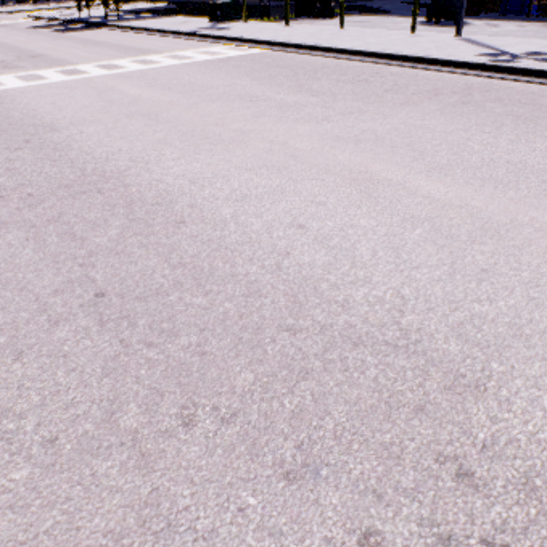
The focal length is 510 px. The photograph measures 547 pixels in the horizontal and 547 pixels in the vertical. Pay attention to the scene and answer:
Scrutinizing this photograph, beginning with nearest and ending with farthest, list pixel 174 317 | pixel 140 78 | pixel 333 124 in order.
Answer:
pixel 174 317
pixel 333 124
pixel 140 78

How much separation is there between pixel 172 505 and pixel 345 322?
2.23 meters

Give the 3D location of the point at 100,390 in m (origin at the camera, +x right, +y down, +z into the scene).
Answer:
(-1.34, 0.90, 3.87)

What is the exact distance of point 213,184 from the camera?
25.4 feet

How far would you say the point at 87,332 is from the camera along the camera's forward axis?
4520mm

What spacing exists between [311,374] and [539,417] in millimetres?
1591

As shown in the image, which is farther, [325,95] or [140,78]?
[140,78]

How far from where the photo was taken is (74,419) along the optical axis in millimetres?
3607

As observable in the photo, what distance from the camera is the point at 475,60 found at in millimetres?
14903

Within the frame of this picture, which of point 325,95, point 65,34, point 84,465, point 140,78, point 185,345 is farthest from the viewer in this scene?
point 65,34

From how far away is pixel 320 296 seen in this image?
4.97 metres

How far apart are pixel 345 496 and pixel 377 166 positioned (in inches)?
239

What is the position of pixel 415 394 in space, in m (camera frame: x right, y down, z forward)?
(1.03, 0.89, 3.80)

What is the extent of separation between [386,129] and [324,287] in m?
5.95

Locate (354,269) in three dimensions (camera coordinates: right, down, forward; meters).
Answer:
(0.83, -0.03, 5.42)

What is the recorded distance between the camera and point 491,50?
16.5m

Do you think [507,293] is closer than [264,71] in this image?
Yes

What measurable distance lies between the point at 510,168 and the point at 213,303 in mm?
5470

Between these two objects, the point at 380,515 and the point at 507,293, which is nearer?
the point at 380,515

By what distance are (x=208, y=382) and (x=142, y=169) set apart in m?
5.41

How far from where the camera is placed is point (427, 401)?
147 inches

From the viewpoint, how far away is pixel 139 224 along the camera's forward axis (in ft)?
21.4

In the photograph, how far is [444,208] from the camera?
22.1 feet
